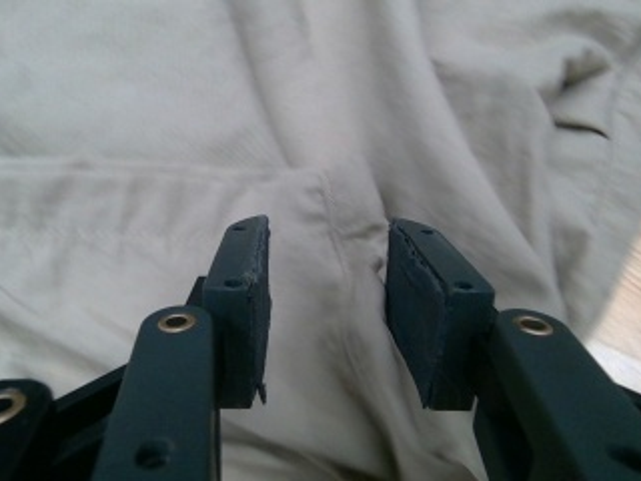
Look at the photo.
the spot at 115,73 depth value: 0.197 m
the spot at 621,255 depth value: 0.144 m
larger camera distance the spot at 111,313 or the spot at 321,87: The spot at 321,87
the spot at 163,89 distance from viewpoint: 0.192 m
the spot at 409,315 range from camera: 0.092 m
